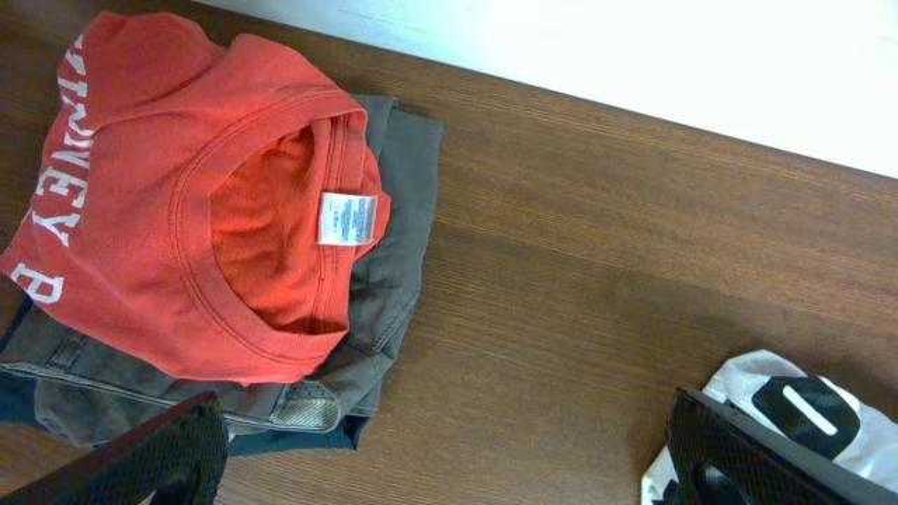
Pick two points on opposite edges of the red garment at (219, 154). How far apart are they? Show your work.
Real span ≈ 22.2 cm
Opposite edges: (155, 363), (256, 36)
Apparent span = √((256 − 155)² + (363 − 36)²) = 342 px
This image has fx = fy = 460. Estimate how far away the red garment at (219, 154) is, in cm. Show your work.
Distance = focal length × real span ÷ apparent span = 460 × 22.2 ÷ 342 = 29.9 cm
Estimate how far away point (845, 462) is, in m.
0.333
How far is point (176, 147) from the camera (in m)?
0.281
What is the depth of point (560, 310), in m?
0.394
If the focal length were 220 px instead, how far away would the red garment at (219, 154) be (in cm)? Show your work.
Distance = focal length × real span ÷ apparent span = 220 × 22.2 ÷ 342 = 14.3 cm
